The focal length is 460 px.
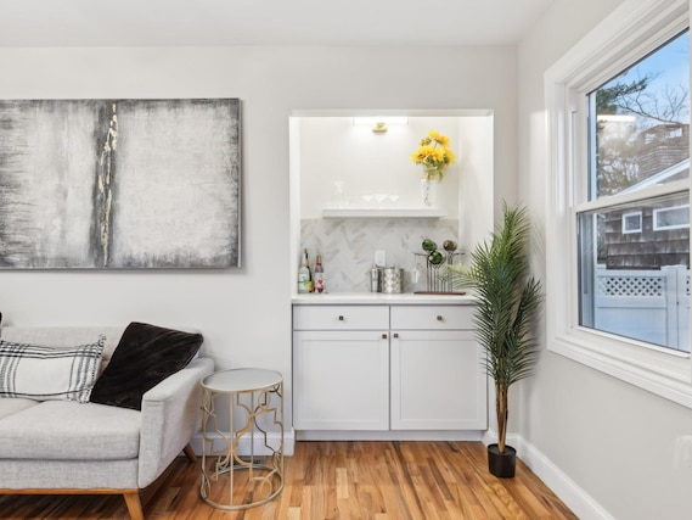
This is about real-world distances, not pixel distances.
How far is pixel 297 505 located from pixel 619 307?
1.71m

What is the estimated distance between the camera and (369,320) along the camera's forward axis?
2889 millimetres

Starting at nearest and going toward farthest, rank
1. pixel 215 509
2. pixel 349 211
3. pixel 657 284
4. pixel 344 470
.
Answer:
1. pixel 657 284
2. pixel 215 509
3. pixel 344 470
4. pixel 349 211

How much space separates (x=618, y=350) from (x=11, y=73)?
360 cm

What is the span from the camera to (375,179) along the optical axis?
356 cm

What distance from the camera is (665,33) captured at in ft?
5.57

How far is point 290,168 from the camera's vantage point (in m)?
2.84

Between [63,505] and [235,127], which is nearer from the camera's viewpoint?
[63,505]

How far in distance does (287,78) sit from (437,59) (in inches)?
36.8

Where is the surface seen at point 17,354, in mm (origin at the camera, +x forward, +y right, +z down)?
(2414, -1773, 512)

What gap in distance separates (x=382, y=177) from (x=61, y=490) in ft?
9.04

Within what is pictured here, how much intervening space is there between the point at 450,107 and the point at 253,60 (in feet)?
4.10

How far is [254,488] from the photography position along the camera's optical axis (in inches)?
92.4

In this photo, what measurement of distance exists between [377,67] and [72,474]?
2694 mm

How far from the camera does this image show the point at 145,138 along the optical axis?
8.92 ft

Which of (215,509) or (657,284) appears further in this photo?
(215,509)

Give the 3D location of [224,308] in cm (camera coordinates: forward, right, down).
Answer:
(279, -75, 30)

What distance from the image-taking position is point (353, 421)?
9.43 feet

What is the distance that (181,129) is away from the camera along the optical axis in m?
2.73

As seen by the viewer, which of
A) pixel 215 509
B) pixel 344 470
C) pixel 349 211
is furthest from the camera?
pixel 349 211

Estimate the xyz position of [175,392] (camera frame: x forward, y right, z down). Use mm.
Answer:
(2080, -783, 609)

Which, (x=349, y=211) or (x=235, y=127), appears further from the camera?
(x=349, y=211)

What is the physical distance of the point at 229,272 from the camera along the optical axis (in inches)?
110
